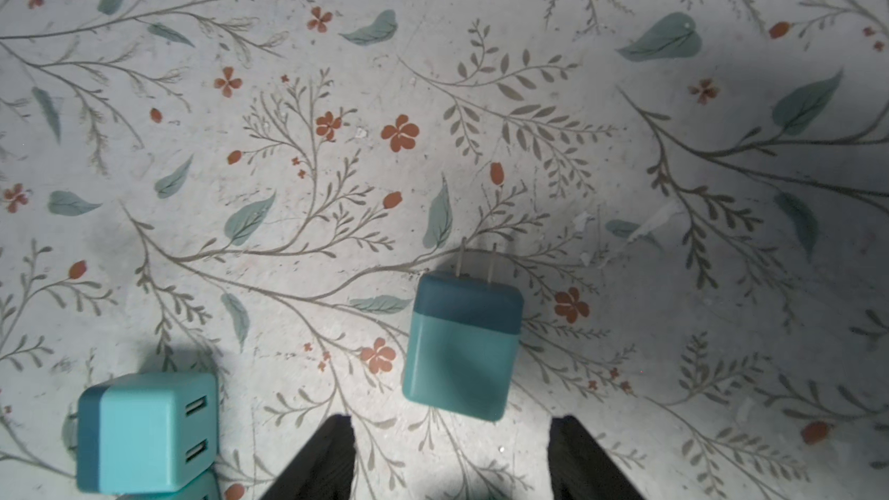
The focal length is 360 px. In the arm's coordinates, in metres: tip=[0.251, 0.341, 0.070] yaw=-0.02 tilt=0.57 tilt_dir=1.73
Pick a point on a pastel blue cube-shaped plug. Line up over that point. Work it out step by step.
Pastel blue cube-shaped plug: at (148, 416)
Going straight down, the gripper lands at: (470, 389)
Offset right in the picture ≈ -0.134 m
Offset up in the picture ≈ -0.017 m
Picture right, in the arm's axes = (cos(yaw), sin(yaw)) = (cos(-0.02), sin(-0.02)) = (1.000, -0.020)
Picture up, in the arm's axes = (-sin(yaw), cos(yaw)) = (0.020, 1.000)
Move = offset right × picture right + offset up × picture up = -0.134 × (1.000, -0.020) + (-0.017) × (0.020, 1.000) = (-0.134, -0.014) m
New position = tip + move = (0.251, 0.341) + (-0.134, -0.014) = (0.117, 0.327) m
Length of the move = √((-0.134)² + (-0.014)²) = 0.135 m
Lined up before the move (within 0.02 m)? 0.135 ≥ 0.02, so no
